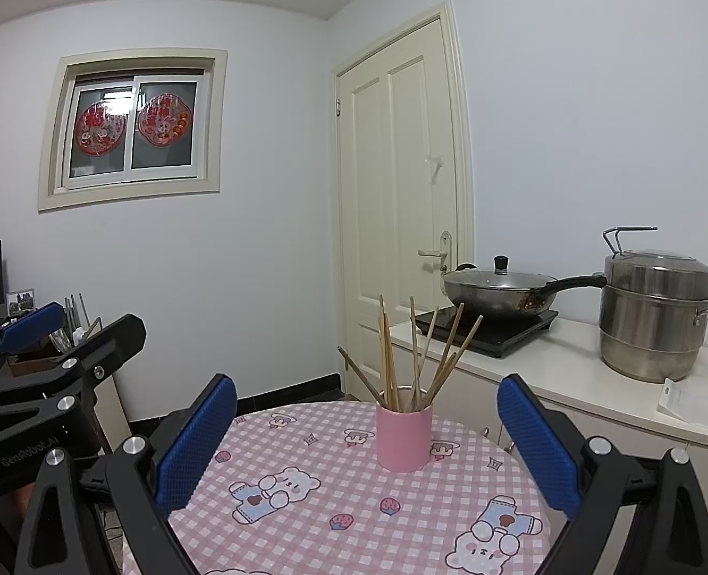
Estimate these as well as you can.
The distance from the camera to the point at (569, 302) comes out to 0.9 meters.
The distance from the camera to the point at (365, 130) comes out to 1.6 meters.
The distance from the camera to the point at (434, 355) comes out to 0.7 meters.
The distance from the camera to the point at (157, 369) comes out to 1.5 meters.
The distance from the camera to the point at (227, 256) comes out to 1.7 meters.
